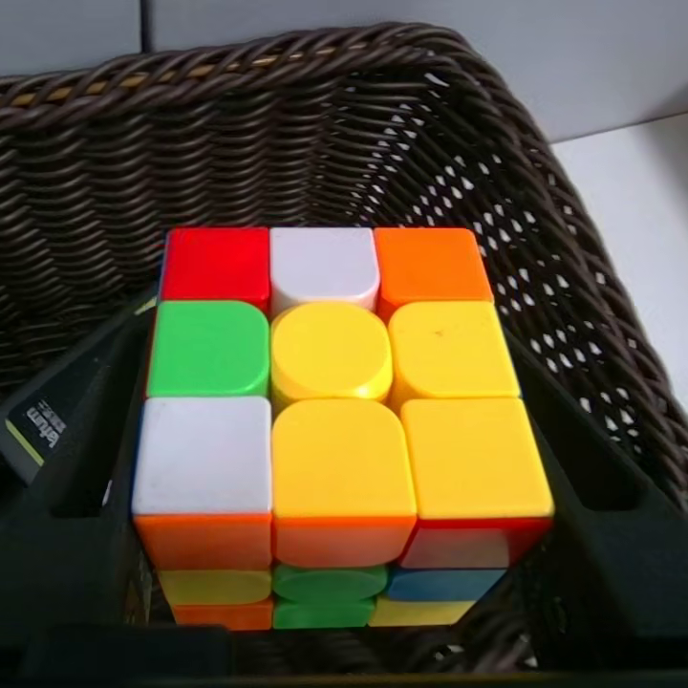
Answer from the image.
Let me know whether the multicoloured puzzle cube at (341, 498) exceeds 1 inch in width. Answer: Yes
Which lies at the greater depth: the multicoloured puzzle cube at (341, 498) or the dark basket at (333, 127)? Reply in plain English. Answer: Comparing the dark basket at (333, 127) and the multicoloured puzzle cube at (341, 498), the more distant object is the dark basket.
